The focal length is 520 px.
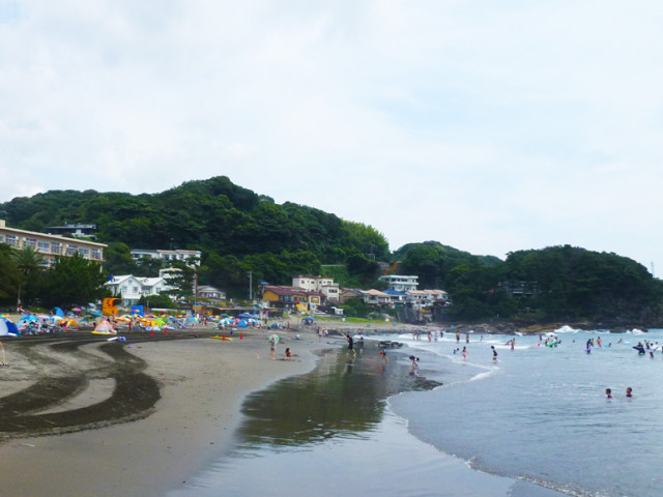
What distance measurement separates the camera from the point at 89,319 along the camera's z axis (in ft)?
149

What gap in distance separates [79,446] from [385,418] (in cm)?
893

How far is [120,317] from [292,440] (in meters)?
39.5

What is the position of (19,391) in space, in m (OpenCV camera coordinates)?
(-7.68, 3.53, 12.73)

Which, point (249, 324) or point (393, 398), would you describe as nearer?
point (393, 398)

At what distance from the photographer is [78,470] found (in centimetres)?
782

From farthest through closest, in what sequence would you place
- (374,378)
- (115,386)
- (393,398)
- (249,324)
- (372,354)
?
(249,324), (372,354), (374,378), (393,398), (115,386)

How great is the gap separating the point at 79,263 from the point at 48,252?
20.8m

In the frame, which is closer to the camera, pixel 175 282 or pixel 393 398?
pixel 393 398

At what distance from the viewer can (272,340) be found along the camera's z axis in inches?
1321

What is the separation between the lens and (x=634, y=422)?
1650cm

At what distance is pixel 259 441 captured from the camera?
1116 cm

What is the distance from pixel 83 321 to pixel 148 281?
34.9 m

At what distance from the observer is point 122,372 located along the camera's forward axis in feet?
60.6

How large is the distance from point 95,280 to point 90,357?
32664mm

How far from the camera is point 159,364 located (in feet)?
73.0

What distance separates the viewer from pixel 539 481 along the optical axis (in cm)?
1023

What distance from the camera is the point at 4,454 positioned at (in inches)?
315

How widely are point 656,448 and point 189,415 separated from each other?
1183 centimetres

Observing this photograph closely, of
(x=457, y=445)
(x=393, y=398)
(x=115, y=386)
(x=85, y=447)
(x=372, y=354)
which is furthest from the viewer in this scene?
(x=372, y=354)

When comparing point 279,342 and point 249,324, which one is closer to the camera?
point 279,342

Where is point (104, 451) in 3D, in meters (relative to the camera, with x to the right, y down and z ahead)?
(-3.91, 3.50, 8.91)

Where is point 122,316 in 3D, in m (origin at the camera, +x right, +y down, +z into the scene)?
(-19.30, 6.27, 47.88)
